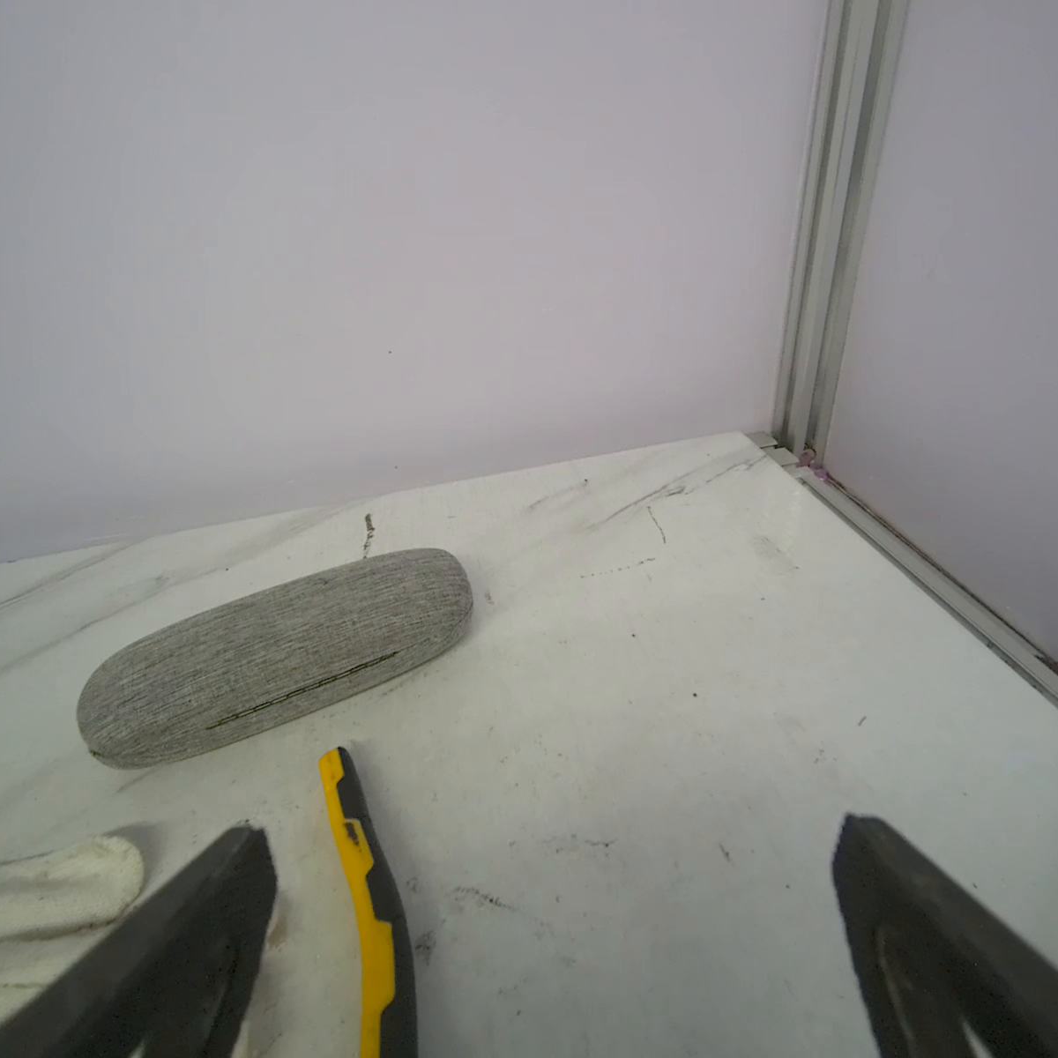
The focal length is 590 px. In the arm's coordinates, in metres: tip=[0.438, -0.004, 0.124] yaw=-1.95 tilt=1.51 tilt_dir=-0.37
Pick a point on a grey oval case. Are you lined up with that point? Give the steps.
Grey oval case: pixel (301, 644)
Where the gripper would land if lowered straight down: below the image
Error right in the image ≈ -0.103 m
Error up in the image ≈ 0.128 m
Image right, in the arm's axes = (cos(yaw), sin(yaw)) = (cos(-1.95), sin(-1.95)) = (-0.370, -0.929)
Image up, in the arm's axes = (-sin(yaw), cos(yaw)) = (0.929, -0.370)
Move = error right × image right + error up × image up = -0.103 × (-0.370, -0.929) + 0.128 × (0.929, -0.370) = (0.157, 0.048) m
Target = tip + move = (0.438, -0.004) + (0.157, 0.048) = (0.595, 0.044) m
Length of the move = √(0.157² + 0.048²) = 0.164 m
Lined up (within 0.02 m)? 0.164 ≥ 0.02, so no
